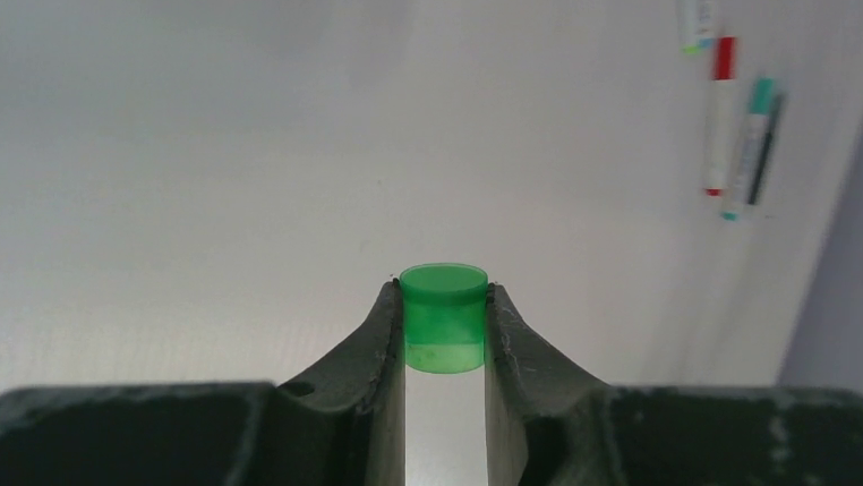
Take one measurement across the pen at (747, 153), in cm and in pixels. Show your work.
True size: about 12.3 cm
Edge pixels: (730, 220), (768, 79)
Size in the image = sqrt((768 - 730)^2 + (220 - 79)^2) = 146 px
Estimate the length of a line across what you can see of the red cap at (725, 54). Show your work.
True size: about 3.0 cm
Edge pixels: (724, 79), (726, 37)
Size in the image = sqrt((726 - 724)^2 + (79 - 37)^2) = 42 px
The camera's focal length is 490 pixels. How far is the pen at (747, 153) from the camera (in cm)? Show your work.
Depth = focal length * true size / size in the image = 490 * 12.3 / 146 = 41.3 cm
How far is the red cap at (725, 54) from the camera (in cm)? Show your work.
Depth = focal length * true size / size in the image = 490 * 3.0 / 42 = 35.0 cm
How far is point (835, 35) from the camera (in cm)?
47.3
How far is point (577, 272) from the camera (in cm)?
33.2
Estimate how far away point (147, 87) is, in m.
0.170
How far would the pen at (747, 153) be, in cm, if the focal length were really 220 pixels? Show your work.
Depth = focal length * true size / size in the image = 220 * 12.3 / 146 = 18.5 cm
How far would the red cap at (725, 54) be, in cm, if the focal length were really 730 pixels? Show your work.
Depth = focal length * true size / size in the image = 730 * 3.0 / 42 = 52.1 cm
